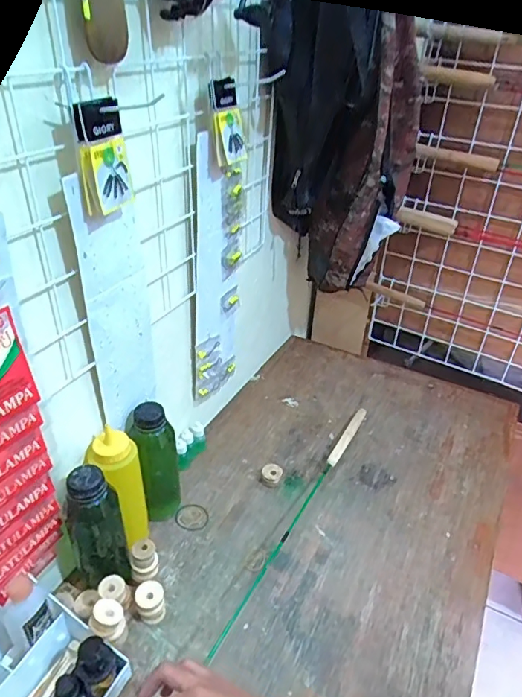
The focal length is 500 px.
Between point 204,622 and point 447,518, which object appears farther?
point 447,518

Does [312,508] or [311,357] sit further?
[311,357]

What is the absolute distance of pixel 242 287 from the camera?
82.1 cm

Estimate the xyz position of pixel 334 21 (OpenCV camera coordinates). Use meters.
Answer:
(0.090, -0.396, 0.612)

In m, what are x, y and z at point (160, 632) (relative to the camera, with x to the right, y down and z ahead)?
(-0.122, 0.345, 0.615)

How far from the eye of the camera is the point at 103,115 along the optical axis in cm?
45.0

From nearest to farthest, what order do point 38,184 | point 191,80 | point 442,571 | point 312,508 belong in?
point 38,184, point 191,80, point 442,571, point 312,508

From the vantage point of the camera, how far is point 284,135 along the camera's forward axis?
0.769 meters

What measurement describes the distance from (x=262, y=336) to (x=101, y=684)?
62.7cm

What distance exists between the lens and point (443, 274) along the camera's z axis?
3.331 feet

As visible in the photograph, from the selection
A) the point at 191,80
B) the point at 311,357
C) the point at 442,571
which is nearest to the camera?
the point at 191,80

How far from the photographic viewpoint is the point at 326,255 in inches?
37.33

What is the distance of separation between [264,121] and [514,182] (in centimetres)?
45.5

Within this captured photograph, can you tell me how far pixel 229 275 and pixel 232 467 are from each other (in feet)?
1.030

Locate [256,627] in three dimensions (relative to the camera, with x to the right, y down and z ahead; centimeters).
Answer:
(-0.6, 34.4, 62.4)

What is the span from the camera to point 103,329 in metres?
0.563

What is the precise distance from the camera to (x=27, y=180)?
1.461ft

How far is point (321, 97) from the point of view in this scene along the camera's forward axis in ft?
2.266

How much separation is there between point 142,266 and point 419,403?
627 millimetres

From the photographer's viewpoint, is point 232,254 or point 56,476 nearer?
point 56,476

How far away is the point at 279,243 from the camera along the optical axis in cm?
95.7

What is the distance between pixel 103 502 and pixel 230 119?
48.1 centimetres

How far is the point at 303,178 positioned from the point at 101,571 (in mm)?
642
